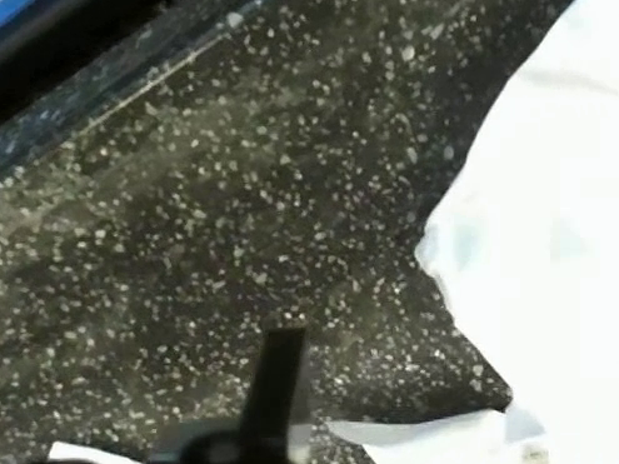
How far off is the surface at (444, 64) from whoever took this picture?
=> 0.234 m
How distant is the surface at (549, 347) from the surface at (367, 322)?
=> 0.073 m
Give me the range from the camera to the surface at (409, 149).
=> 0.247 m
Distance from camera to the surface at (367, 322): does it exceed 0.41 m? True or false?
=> false
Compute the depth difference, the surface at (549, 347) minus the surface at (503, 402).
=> -0.086 m
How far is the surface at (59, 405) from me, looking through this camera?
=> 0.285 m
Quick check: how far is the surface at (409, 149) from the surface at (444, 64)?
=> 0.026 m
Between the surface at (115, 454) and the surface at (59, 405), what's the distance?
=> 0.027 m
